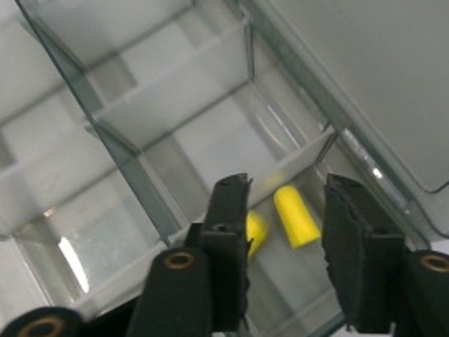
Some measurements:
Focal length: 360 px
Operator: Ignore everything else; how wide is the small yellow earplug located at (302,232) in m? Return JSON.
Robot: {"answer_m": 0.010}
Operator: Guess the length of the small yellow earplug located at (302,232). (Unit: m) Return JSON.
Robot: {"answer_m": 0.023}
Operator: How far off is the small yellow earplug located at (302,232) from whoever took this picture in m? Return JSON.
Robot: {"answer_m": 0.137}
